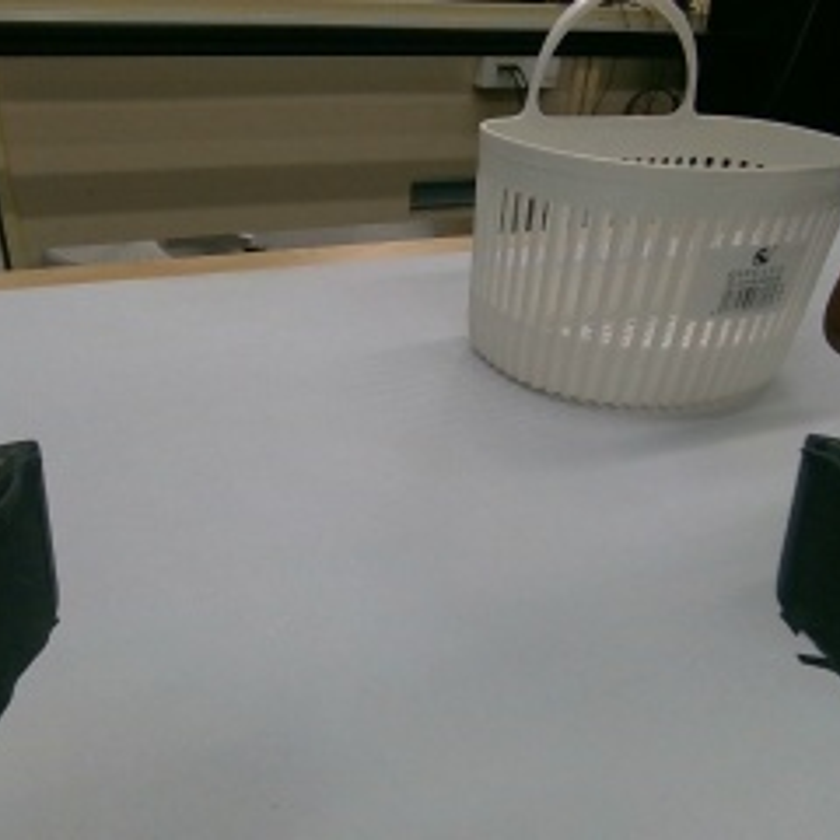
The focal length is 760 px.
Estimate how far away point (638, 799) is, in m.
0.167
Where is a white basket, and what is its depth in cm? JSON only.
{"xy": [659, 218], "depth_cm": 27.5}
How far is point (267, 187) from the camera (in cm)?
149.5
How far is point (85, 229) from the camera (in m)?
1.417
